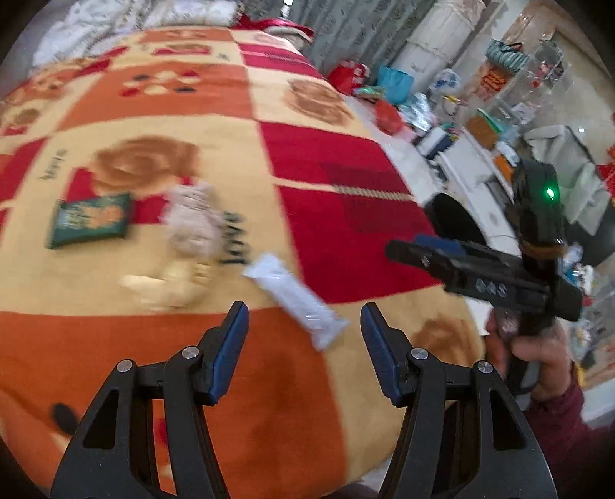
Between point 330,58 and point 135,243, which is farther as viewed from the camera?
point 330,58

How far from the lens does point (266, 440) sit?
125mm

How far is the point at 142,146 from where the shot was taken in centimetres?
20.4

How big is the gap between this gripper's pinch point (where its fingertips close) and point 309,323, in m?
0.05

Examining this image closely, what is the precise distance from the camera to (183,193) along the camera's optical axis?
0.17m

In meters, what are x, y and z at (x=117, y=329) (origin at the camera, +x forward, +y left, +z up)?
(0.124, 0.135, -0.057)

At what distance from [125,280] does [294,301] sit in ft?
0.41

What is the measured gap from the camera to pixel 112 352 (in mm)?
115

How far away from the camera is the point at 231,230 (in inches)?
7.76

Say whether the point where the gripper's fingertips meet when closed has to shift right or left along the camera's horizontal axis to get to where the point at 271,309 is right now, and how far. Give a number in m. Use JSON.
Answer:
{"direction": "left", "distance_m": 0.025}

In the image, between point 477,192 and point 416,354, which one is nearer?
point 416,354

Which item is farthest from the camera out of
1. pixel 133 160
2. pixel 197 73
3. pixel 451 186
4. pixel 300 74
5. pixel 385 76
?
pixel 385 76

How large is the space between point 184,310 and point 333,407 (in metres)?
0.13

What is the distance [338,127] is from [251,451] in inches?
17.11

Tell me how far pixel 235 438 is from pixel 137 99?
43.5 cm

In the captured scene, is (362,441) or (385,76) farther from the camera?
(385,76)

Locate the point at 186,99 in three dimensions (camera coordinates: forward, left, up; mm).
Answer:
(270, 176, 228)

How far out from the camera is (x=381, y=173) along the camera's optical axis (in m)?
0.33

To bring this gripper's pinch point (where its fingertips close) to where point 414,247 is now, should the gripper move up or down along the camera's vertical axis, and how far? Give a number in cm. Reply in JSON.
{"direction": "up", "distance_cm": 3.7}

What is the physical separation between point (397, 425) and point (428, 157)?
200.9 centimetres

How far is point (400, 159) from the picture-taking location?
1.48 m

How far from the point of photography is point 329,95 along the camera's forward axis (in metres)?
0.43

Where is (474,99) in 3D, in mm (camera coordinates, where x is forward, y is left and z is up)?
(1370, -1525, 1359)

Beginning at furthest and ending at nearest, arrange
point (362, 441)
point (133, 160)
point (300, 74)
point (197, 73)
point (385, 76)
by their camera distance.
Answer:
point (385, 76), point (300, 74), point (197, 73), point (133, 160), point (362, 441)

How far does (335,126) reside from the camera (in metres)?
0.36

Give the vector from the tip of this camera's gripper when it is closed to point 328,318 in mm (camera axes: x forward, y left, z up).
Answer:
(46, -19, -17)

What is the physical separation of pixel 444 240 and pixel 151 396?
0.26m
